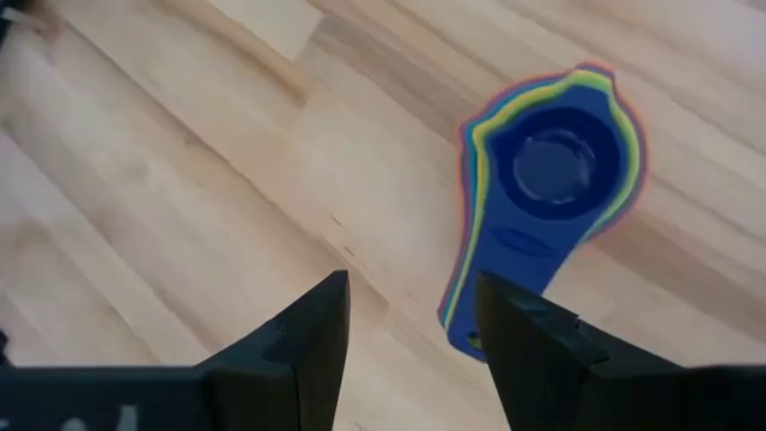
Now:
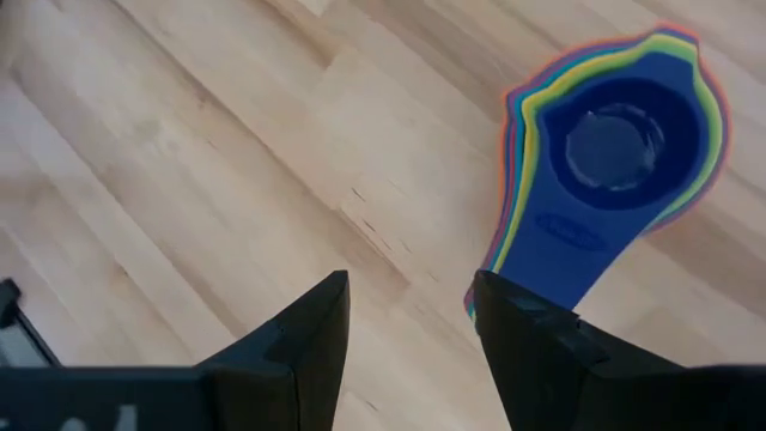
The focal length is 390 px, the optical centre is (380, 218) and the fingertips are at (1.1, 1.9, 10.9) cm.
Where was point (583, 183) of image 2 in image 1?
[531, 199]
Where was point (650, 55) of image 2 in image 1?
[573, 88]
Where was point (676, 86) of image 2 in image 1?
[597, 113]
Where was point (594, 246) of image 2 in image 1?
[543, 252]
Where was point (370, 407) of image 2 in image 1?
[357, 427]
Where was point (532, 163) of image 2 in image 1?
[484, 183]
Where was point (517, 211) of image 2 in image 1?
[475, 226]
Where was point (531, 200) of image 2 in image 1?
[486, 216]
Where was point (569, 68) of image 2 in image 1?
[510, 101]
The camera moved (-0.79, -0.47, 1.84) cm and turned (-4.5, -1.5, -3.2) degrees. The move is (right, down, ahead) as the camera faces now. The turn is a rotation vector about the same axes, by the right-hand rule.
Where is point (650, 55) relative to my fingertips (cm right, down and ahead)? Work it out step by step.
Match in image 1: (573, 88)
Lens distortion: small
With the camera's turn undone = (573, 88) rotated by (4.5, 1.5, 3.2) degrees = (600, 63)
Shift in x = 600 − 650 = -50 px
Pixels from centre = 600 − 380 = 220 px
Depth = (focal length × move right − pixels from centre × move ahead) / shift = (390 × (-0.79) − 220 × 1.84) / (-50) = (-308.1 − 404.8) / (-50) = -712.9 / (-50) = 14.3 cm
Right of the camera = (x − centre x) × depth / focal length = (650 − 380) × 14.3 / 390 = 9.9 cm
Down from the camera = (y − centre y) × depth / focal length = (55 − 218) × 14.3 / 390 = -6.0 cm
From the fingertips = (right, down, depth) − fingertips = (9.9, -6.0, 14.3) − (1.1, 1.9, 10.9) = (8.8, -7.9, 3.4) cm
Between the fingers? no
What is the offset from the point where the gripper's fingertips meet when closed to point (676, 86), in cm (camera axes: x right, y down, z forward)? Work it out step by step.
Match in image 1: (597, 113)
Lens distortion: small
With the camera's turn undone = (597, 113) rotated by (4.5, 1.5, 3.2) degrees = (623, 91)
Shift in x = 623 − 676 = -53 px
Pixels from centre = 623 − 380 = 243 px
Depth = (focal length × move right − pixels from centre × move ahead) / shift = (390 × (-0.79) − 243 × 1.84) / (-53) = (-308.1 − 447.12) / (-53) = -755.22 / (-53) = 14.2 cm
Right of the camera ≈ 10.9 cm
Down from the camera ≈ -4.9 cm
From the fingertips = (right, down, depth) − fingertips = (10.9, -4.9, 14.2) − (1.1, 1.9, 10.9) = (9.8, -6.8, 3.3) cm
Between the fingers? no
